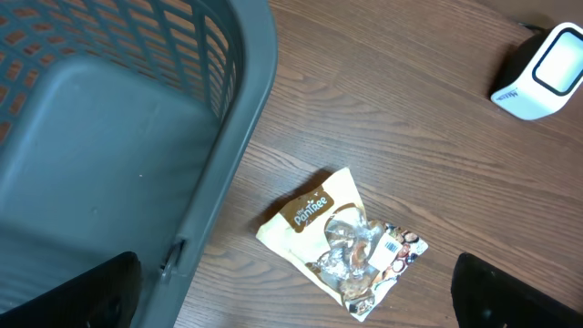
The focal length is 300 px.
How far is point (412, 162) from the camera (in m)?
0.473
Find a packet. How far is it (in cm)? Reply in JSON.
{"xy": [351, 251], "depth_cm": 41.6}
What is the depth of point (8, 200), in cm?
36.7
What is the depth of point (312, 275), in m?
0.420
